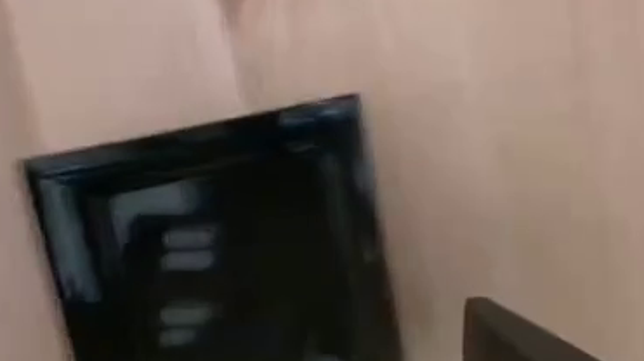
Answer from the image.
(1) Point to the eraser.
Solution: Not in frame
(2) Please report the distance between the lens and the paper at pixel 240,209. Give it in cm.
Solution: Not in frame
